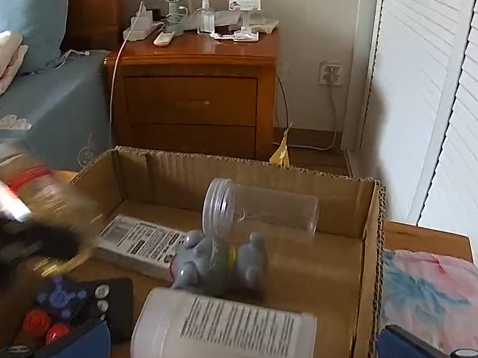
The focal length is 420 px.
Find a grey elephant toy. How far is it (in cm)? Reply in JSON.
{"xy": [204, 268], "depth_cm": 28.7}
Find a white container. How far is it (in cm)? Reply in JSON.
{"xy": [198, 349], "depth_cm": 18.2}
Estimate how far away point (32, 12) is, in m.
0.975
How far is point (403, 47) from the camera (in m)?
0.965
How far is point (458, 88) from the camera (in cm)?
59.4
